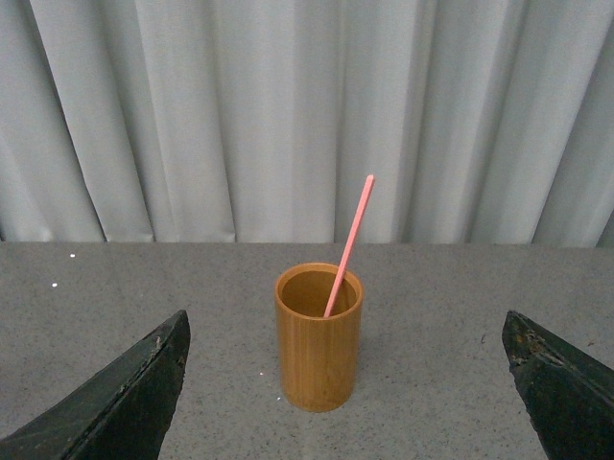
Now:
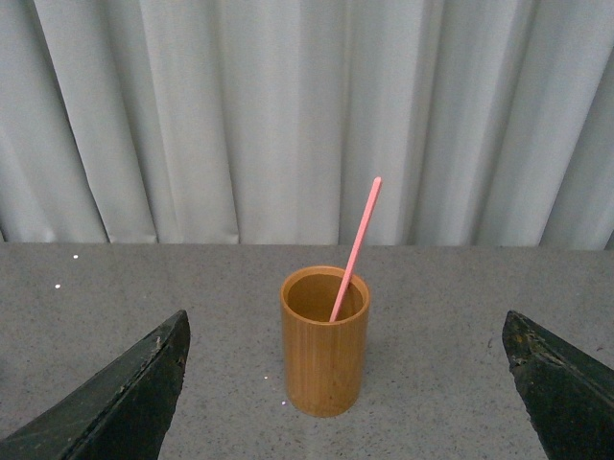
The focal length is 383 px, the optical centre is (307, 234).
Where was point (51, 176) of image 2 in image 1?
[48, 176]
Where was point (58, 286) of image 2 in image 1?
[55, 284]
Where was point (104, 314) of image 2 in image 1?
[101, 312]
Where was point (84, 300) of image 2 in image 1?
[81, 298]
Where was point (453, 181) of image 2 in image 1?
[447, 180]
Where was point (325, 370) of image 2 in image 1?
[319, 365]
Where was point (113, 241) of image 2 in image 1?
[110, 241]
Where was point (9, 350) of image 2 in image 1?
[6, 348]
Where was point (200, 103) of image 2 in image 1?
[196, 103]
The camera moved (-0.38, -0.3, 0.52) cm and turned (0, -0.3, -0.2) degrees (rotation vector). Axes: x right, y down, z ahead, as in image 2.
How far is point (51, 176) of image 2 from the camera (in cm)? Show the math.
In image 1: (48, 176)
Lens distortion: small
With the camera's turn undone = (48, 176) rotated by (0, 0.3, 0.2) degrees = (51, 175)
Parallax in y = 175 - 176 = -1 px, too small to triangulate
Depth ≈ 59.7 cm
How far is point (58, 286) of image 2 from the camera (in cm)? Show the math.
In image 1: (55, 284)
Lens distortion: small
With the camera's turn undone = (55, 284) rotated by (0, 0.3, 0.2) degrees = (58, 283)
Parallax in y = 283 - 286 = -3 px, too small to triangulate
Depth ≈ 56.1 cm
